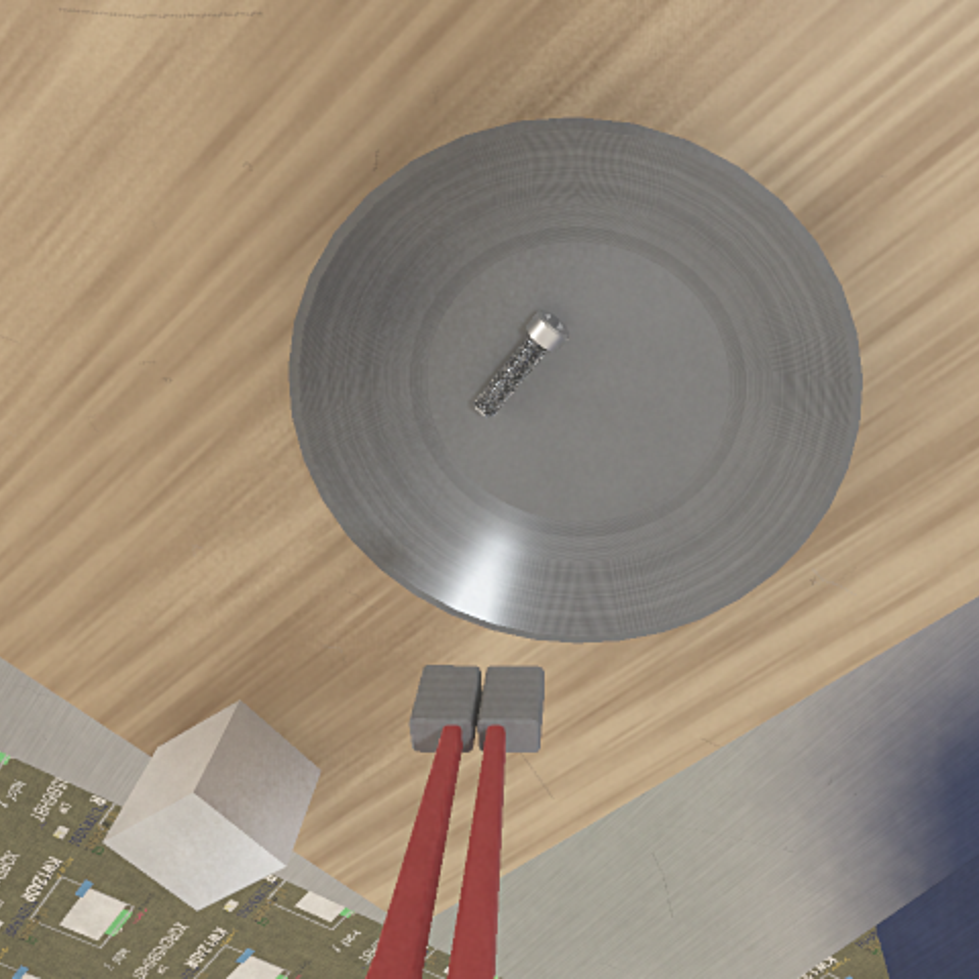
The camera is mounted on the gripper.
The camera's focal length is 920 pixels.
What is the projected distance from the fingertips to the bolt along the approach direction? 5.4 in
Tell me how far the end effector's fingertips are from point (153, 659). 9.9 in
What's the planar correction from the current tool axis to the block? Left by 4.8 in / down by 6.0 in
Does pointing the jaws straight at point (23, 176) require an upward or a downward shift in the gripper camera image? Up
If I wanted my jaws lined up with the plate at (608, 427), how far would I slide sideways? Right by 0.9 in
Please estimate the fingertips' distance from point (408, 64). 7.1 in
how far sideways is point (23, 176) from the tool tip Left by 5.9 in
How far must the end effector move forward until its tips are level with point (23, 176)? 6.0 in
